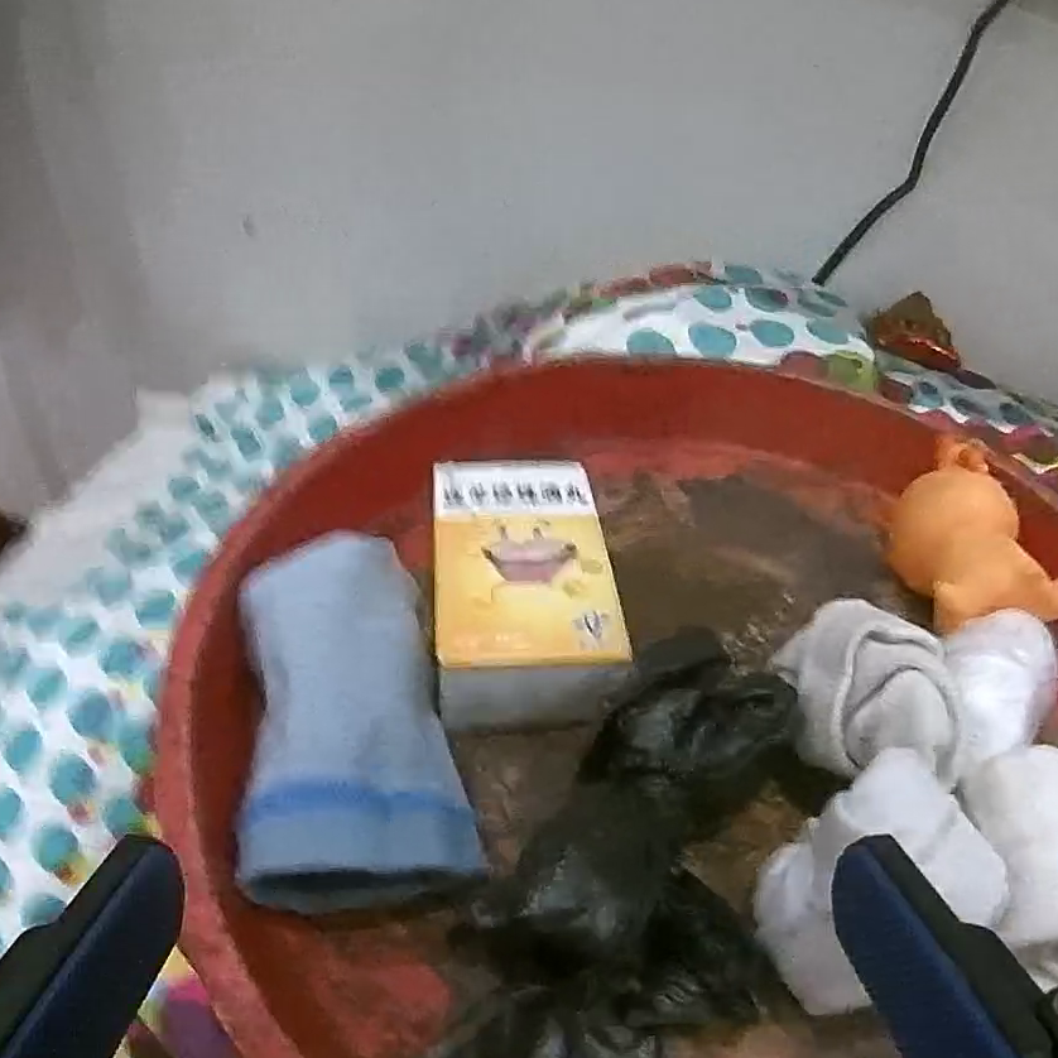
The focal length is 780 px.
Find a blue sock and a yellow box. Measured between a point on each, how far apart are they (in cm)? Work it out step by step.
Blue sock: pixel (345, 746), depth ≈ 16.3 cm
Yellow box: pixel (523, 581), depth ≈ 21.7 cm
Gap in the image plane ≈ 5.4 cm
Depth gap = 21.7 − 16.3 = 5.4 cm
Straight-line distance = √(gap in the image plane² + depth gap²) = √(5.4² + 5.4²) = 7.6 cm
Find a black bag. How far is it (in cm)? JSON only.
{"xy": [626, 874], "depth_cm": 15.2}
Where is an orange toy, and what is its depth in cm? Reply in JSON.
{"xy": [966, 543], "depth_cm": 22.4}
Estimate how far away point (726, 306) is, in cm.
37.4
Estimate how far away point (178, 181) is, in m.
0.55
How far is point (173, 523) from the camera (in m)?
0.51
